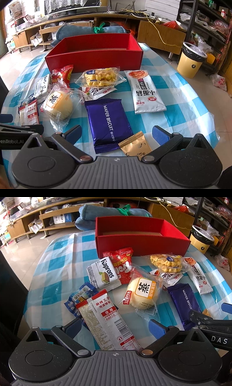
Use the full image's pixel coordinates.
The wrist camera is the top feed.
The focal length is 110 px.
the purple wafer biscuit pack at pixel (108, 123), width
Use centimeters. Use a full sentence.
The real-world width of the purple wafer biscuit pack at pixel (108, 123) is close to 7.2 cm.

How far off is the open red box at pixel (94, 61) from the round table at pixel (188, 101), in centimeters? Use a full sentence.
The vector from the round table at pixel (188, 101) to the open red box at pixel (94, 61) has a length of 28.0 cm.

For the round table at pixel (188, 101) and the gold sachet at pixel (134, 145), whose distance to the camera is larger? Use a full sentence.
Comparing how far the round table at pixel (188, 101) and the gold sachet at pixel (134, 145) are from the camera, the farther is the round table.

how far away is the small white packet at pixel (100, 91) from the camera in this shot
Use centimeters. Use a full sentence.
From where the picture was taken, the small white packet at pixel (100, 91) is about 23.2 cm away.

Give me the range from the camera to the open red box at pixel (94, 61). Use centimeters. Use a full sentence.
The camera sees the open red box at pixel (94, 61) at a depth of 27.3 cm.

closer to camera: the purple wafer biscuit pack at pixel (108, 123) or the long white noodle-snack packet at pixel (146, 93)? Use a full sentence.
Between the purple wafer biscuit pack at pixel (108, 123) and the long white noodle-snack packet at pixel (146, 93), the one that comes first in depth is the purple wafer biscuit pack.

